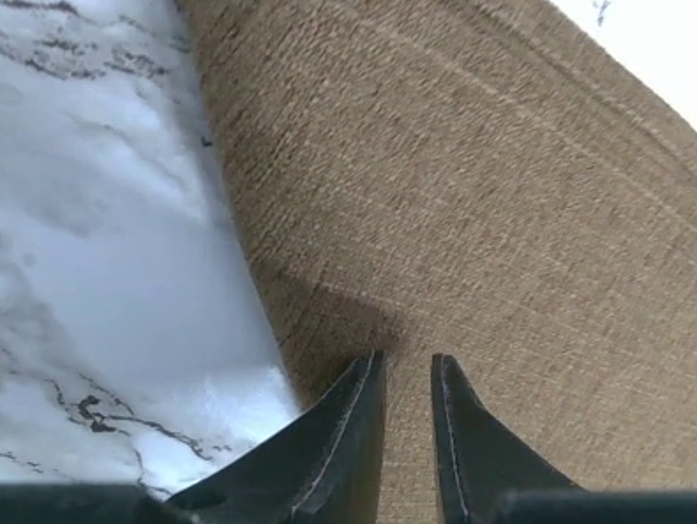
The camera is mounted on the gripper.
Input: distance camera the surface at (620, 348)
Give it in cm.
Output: approx. 19 cm
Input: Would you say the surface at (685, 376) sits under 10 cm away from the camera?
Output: no
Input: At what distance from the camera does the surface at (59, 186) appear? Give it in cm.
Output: approx. 12 cm
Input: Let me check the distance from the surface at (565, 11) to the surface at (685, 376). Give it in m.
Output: approx. 0.13 m
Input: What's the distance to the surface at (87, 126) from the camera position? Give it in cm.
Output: approx. 12 cm
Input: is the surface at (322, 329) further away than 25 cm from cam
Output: no
